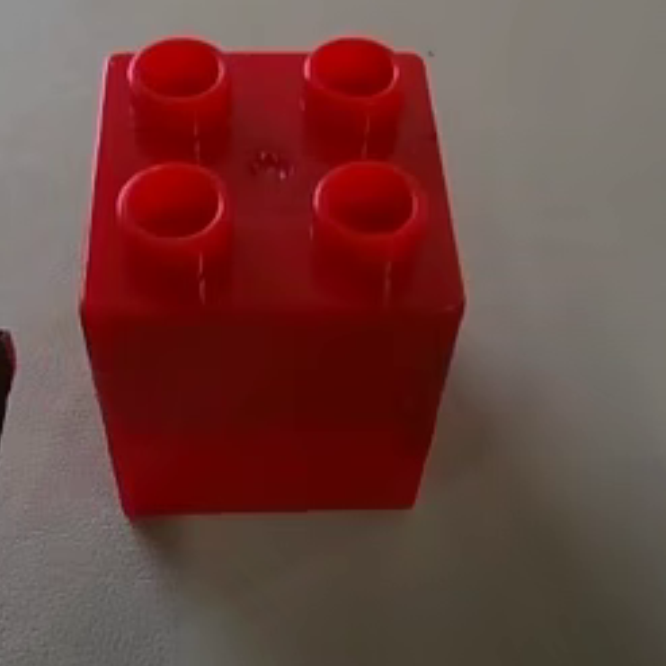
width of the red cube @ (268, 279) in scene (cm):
3
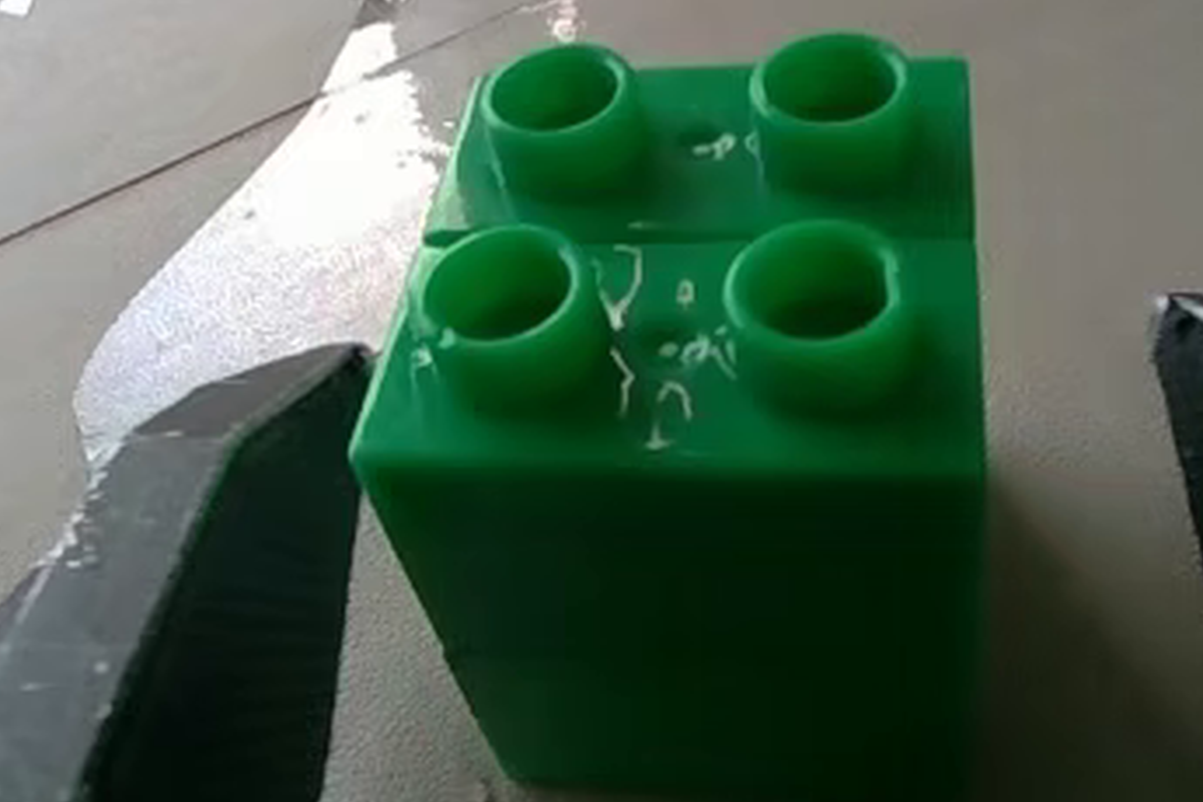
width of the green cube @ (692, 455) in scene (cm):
3
